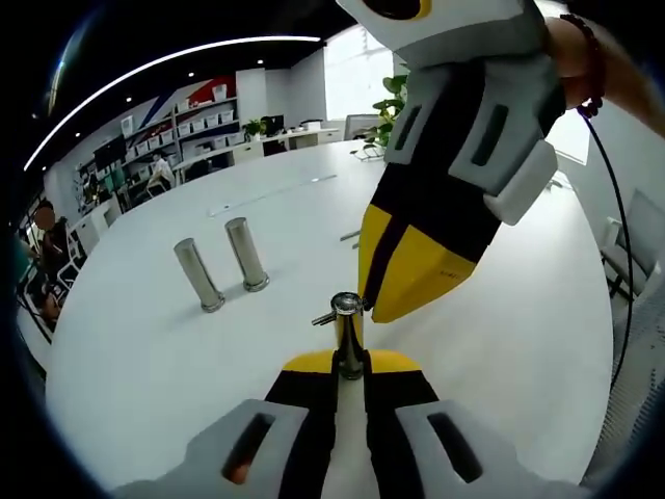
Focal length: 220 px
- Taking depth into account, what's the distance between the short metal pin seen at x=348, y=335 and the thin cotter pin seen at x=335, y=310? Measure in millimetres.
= 15
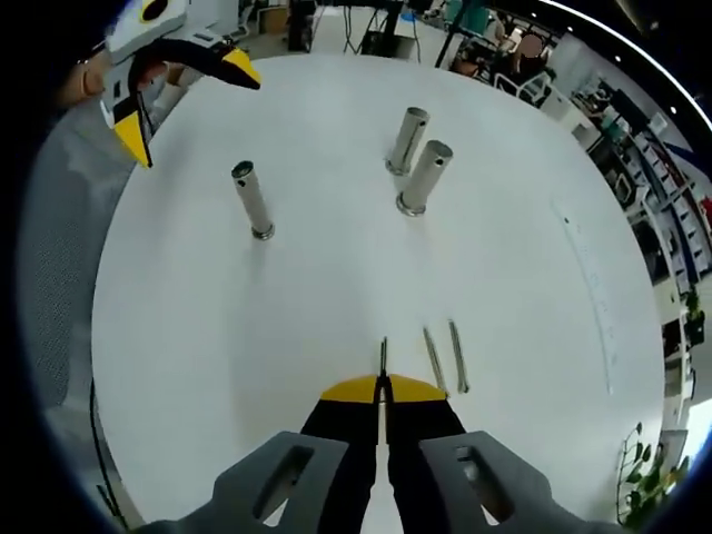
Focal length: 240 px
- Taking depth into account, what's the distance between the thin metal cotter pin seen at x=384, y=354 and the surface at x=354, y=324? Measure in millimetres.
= 27
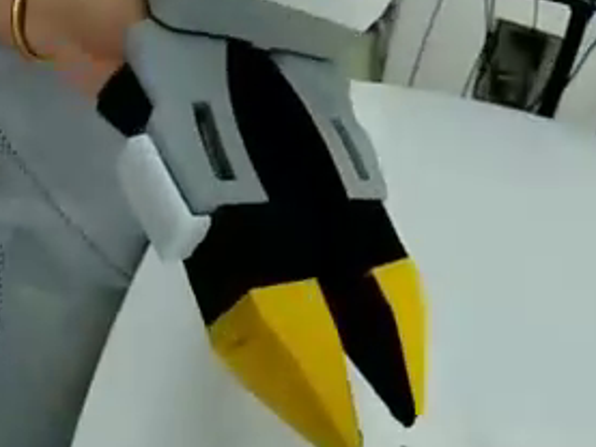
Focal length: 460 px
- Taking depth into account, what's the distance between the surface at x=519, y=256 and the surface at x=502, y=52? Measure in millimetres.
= 2182
